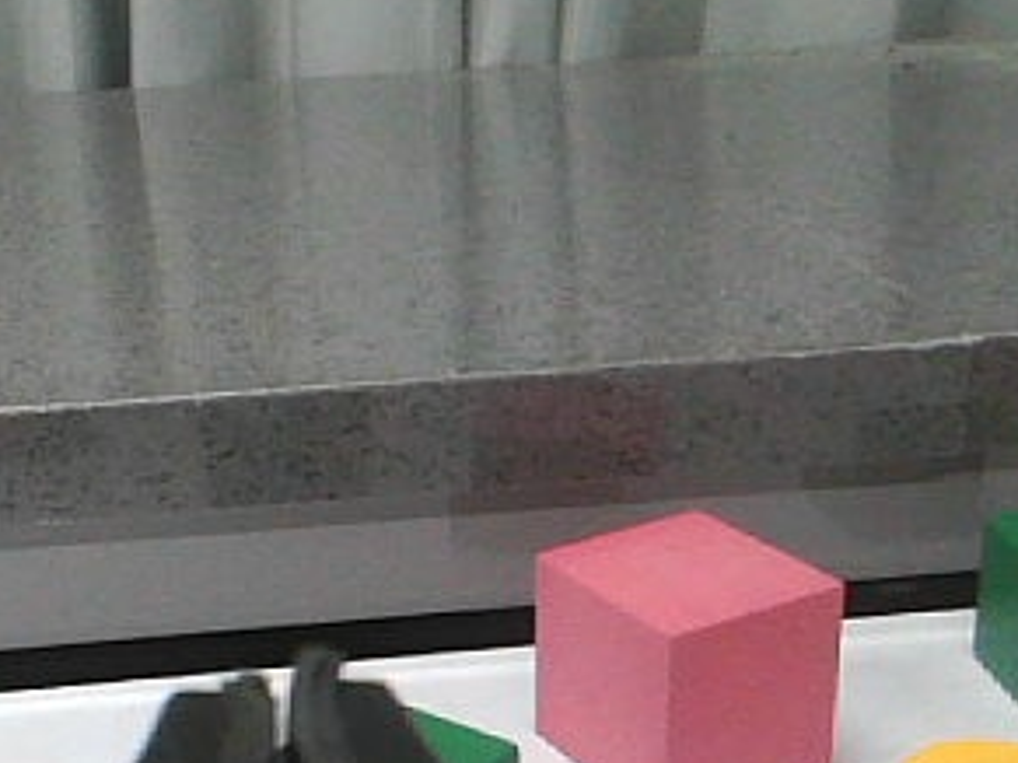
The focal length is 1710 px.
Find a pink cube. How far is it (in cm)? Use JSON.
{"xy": [687, 635], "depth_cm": 45.0}
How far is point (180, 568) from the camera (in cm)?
55.4
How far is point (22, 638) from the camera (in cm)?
56.2
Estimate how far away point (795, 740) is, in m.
0.48
